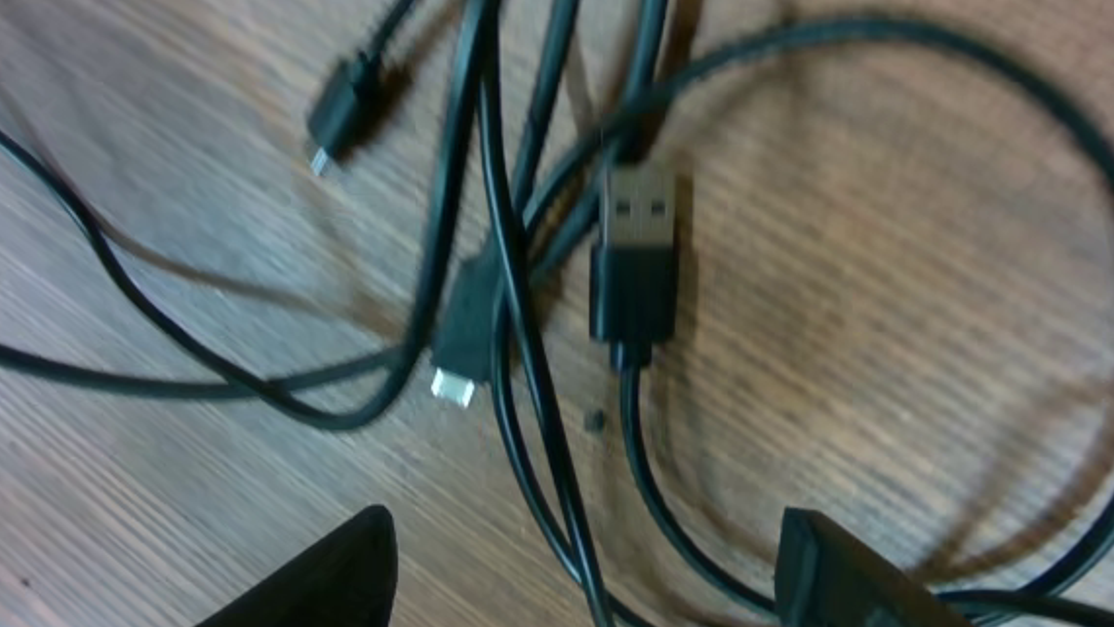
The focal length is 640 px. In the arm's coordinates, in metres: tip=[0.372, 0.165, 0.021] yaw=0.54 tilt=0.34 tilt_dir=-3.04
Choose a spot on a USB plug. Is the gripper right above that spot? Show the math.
USB plug: pixel (635, 262)
Going straight down, the gripper lands at: (640, 453)
Offset right in the image ~ -0.001 m
Offset up in the image ~ 0.038 m
Image right, in the arm's axes = (cos(yaw), sin(yaw)) = (cos(0.54), sin(0.54)) = (0.858, 0.514)
Image up, in the arm's axes = (-sin(yaw), cos(yaw)) = (-0.514, 0.858)
Move = offset right * image right + offset up * image up = -0.001 * (0.858, 0.514) + 0.038 * (-0.514, 0.858) = (-0.020, 0.032) m
Goal = tip + move = (0.372, 0.165) + (-0.020, 0.032) = (0.352, 0.197) m
Length of the move = sqrt((-0.020)**2 + 0.032**2) = 0.038 m
Lined up (within 0.02 m)? 0.038 >= 0.02, so no
